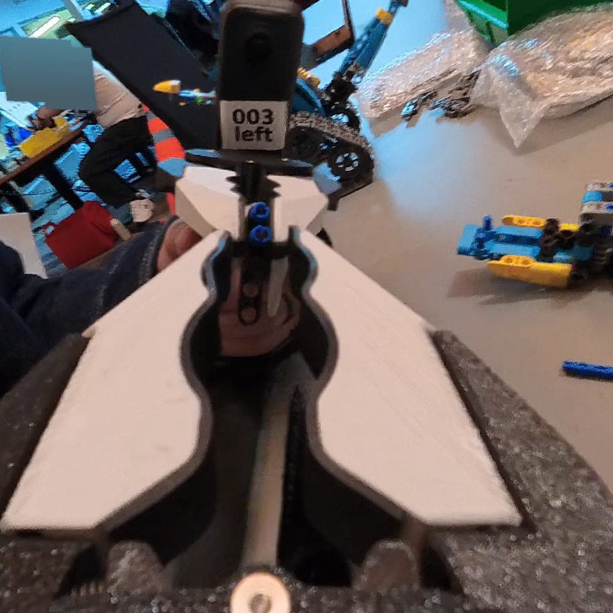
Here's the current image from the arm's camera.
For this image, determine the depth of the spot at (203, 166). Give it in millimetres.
245 mm
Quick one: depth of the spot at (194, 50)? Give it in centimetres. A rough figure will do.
352 cm
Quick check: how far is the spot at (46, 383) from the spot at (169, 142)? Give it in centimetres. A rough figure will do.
270 cm
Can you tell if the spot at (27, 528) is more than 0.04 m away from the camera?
Yes
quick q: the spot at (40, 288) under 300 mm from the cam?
No
